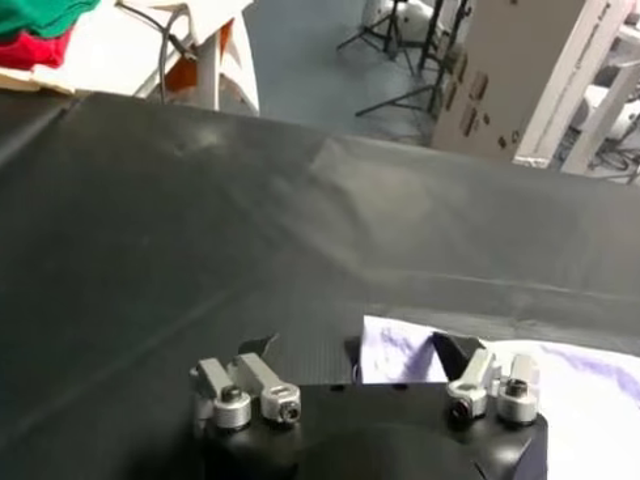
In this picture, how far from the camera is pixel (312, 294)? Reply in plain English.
About 10.1 inches.
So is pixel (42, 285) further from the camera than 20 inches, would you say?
no
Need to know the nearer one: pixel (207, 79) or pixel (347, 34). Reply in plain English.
Closer: pixel (207, 79)
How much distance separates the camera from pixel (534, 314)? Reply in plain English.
The camera is 10.6 inches from pixel (534, 314).
